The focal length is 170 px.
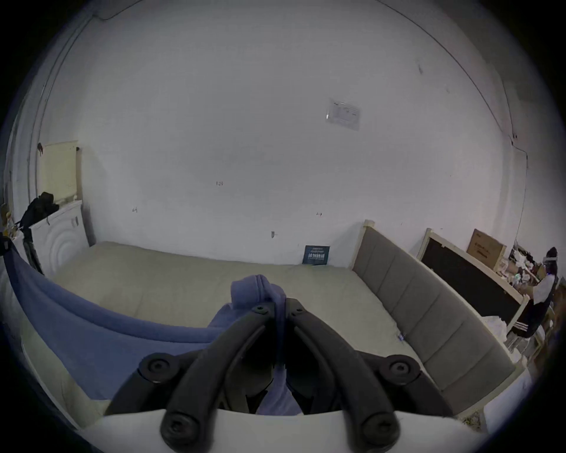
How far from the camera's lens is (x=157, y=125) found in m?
0.695

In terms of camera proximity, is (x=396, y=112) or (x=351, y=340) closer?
(x=351, y=340)

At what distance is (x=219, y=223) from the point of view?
95.7cm

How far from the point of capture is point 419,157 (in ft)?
3.120

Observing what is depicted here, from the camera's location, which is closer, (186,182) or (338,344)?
(338,344)

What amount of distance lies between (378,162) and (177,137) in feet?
4.115

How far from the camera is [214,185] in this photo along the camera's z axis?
878 millimetres

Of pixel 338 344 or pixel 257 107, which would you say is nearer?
pixel 338 344

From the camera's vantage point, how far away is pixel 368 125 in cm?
84.8

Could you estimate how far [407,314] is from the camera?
532 mm

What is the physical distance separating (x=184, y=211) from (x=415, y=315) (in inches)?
51.29

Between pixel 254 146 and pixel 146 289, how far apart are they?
927 mm

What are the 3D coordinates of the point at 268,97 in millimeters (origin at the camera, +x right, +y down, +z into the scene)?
(-82, -710, 741)

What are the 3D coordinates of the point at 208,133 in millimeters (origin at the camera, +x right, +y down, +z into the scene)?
(-412, -513, 773)

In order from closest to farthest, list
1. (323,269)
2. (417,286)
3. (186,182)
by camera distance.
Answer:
1. (417,286)
2. (186,182)
3. (323,269)

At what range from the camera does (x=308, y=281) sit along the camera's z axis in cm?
90.7

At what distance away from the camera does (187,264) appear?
2.884 ft

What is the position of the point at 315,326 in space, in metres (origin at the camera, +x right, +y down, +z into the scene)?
(0.016, 0.049, 0.073)

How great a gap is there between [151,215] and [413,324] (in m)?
1.542

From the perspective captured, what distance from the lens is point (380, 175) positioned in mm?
974

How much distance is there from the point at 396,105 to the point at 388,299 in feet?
4.128

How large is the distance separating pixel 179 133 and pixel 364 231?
1.293 m

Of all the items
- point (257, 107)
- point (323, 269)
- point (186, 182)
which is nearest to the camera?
point (257, 107)
